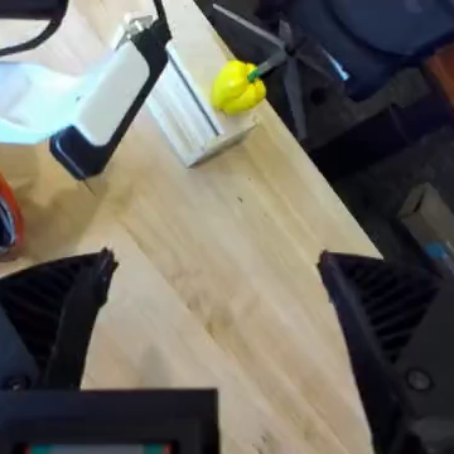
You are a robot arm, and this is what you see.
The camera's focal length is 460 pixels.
How far from the camera would you say the yellow toy pepper near (238, 88) is?
A. 0.129 m B. 0.263 m C. 0.536 m D. 1.094 m
-> C
Measure the width of the yellow toy pepper near (238, 88) from the image.
A. 0.105 m B. 0.058 m
-> B
